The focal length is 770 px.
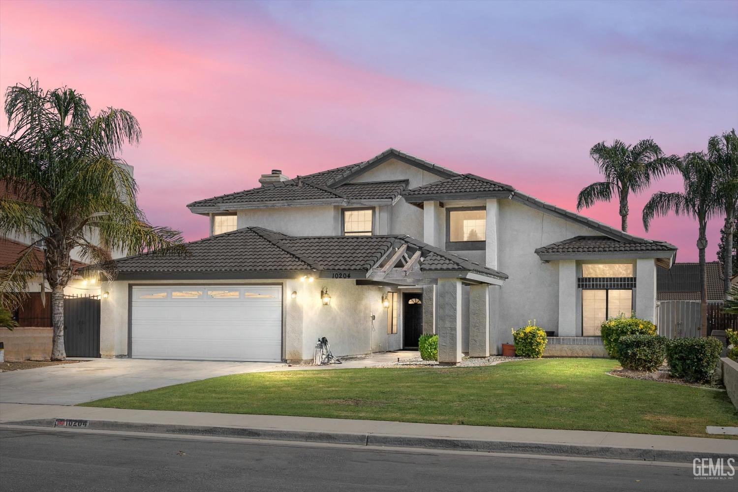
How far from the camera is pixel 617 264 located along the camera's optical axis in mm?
27438

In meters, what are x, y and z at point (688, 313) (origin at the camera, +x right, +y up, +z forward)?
(14.98, -3.17, 36.06)

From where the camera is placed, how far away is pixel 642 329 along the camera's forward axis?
2494cm

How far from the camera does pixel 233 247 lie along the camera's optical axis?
26531mm

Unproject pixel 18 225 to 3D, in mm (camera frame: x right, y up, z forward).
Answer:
(-10123, 605, 22250)

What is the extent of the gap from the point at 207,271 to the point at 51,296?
5.60m

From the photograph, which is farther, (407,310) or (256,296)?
(407,310)

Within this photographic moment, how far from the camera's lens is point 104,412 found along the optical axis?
565 inches

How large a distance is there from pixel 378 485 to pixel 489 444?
9.49ft

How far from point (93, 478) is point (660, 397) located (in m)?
10.8

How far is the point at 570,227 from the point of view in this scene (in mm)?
28234

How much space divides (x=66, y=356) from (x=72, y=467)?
57.9 feet

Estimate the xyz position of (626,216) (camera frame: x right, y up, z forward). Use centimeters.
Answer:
(1457, 166, 4353)

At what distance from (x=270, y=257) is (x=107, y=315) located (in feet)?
20.2

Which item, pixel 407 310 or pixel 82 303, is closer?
pixel 82 303

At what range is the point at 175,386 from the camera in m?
17.9

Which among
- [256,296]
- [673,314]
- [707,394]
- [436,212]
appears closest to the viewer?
[707,394]

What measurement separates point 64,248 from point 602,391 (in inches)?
664

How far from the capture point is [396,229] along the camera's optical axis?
3097cm

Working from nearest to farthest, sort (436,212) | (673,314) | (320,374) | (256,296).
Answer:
(320,374), (256,296), (436,212), (673,314)

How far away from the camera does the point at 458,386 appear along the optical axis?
17.1 m

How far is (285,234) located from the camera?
102 feet

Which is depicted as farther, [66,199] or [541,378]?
[66,199]
